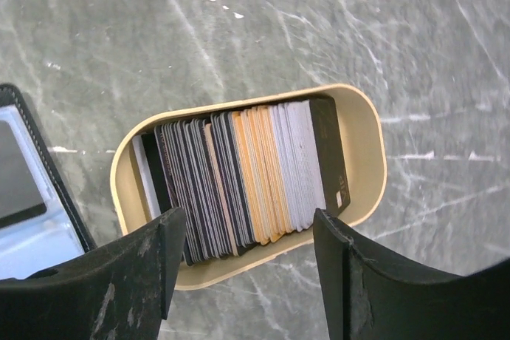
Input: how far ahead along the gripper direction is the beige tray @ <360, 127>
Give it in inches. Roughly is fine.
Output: 4 in
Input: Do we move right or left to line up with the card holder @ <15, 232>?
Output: Left
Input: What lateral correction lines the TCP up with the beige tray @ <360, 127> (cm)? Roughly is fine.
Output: Right 8 cm
